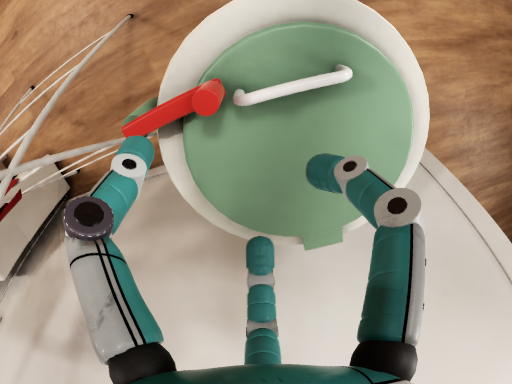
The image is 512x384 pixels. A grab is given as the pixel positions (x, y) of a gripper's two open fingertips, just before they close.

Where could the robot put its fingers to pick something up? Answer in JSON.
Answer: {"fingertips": [[286, 65], [294, 97]]}

